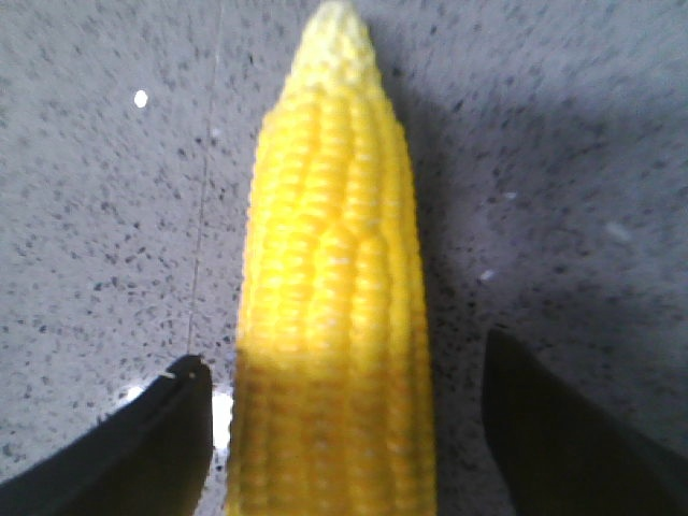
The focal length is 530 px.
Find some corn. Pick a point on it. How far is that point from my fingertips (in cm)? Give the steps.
Where the fingertips would meet: pixel (354, 390), depth ≈ 11.7 cm
Corn: pixel (333, 432), depth ≈ 10.8 cm
Ahead = object depth − fingertip depth = 10.8 − 11.7 = -0.9 cm
Right of the fingertips ≈ -0.4 cm
Down from the fingertips ≈ 0.6 cm
Total distance = √(ahead² + right² + down²) = √((-0.9)² + (-0.4)² + 0.6²) = 1.2 cm
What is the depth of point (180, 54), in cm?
17.8
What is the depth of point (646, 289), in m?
0.149
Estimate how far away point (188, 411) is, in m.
0.101
